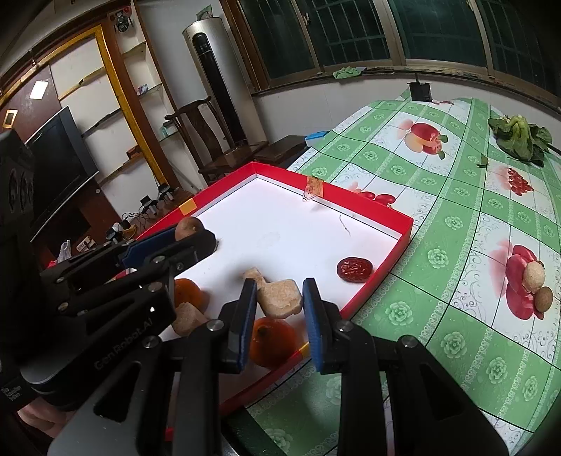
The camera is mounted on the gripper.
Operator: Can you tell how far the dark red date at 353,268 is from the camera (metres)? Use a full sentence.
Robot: Seen from the camera, the dark red date at 353,268 lies at a depth of 0.154 metres.
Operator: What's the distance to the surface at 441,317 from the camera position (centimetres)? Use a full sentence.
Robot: The surface at 441,317 sits 11.5 centimetres from the camera.
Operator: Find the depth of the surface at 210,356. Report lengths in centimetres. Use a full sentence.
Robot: From the lens, the surface at 210,356 is about 6.2 centimetres away.
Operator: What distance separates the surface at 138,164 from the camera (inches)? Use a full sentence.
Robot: The estimated depth of the surface at 138,164 from the camera is 60.2 inches.
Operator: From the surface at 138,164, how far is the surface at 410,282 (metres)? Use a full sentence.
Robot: The surface at 410,282 lies at a distance from the surface at 138,164 of about 2.008 metres.
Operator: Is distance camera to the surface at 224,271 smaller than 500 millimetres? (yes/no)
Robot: yes
